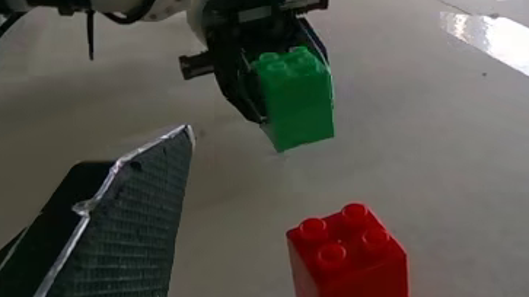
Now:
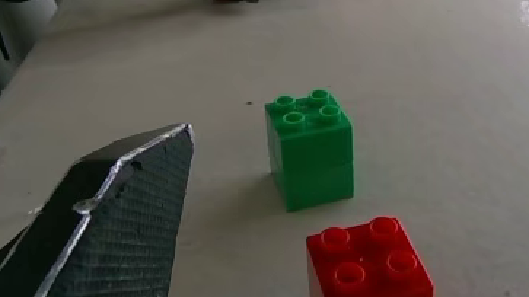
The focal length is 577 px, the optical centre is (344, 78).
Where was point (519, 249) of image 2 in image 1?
[473, 222]
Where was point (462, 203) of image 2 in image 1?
[417, 191]
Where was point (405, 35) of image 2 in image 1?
[340, 53]
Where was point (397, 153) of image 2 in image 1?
[350, 157]
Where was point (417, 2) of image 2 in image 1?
[346, 22]
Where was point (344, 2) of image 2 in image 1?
hidden
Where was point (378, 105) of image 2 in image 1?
hidden
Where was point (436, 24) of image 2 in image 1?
[367, 40]
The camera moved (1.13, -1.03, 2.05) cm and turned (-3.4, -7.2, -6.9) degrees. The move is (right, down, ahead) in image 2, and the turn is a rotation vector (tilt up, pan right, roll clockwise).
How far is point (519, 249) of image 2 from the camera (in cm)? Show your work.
Same point in image 1: (473, 222)
Lens distortion: small
With the camera's turn undone = (473, 222) rotated by (3.4, 7.2, 6.9) degrees = (532, 210)
Parallax in y = 210 - 249 = -39 px
Pixels from centre = 210 - 78 = 132 px
Depth = (focal length * move down - pixels from centre * move ahead) / parallax = (577 * (-1.03) - 132 * 2.05) / (-39) = (-594.31 - 270.6) / (-39) = -864.91 / (-39) = 22.2 cm
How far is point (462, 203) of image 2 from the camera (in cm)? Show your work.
Same point in image 1: (417, 191)
Lens distortion: small
With the camera's turn undone = (417, 191) rotated by (3.4, 7.2, 6.9) degrees = (479, 170)
Parallax in y = 170 - 203 = -33 px
Pixels from centre = 170 - 78 = 92 px
Depth = (focal length * move down - pixels from centre * move ahead) / parallax = (577 * (-1.03) - 92 * 2.05) / (-33) = (-594.31 - 188.6) / (-33) = -782.91 / (-33) = 23.7 cm
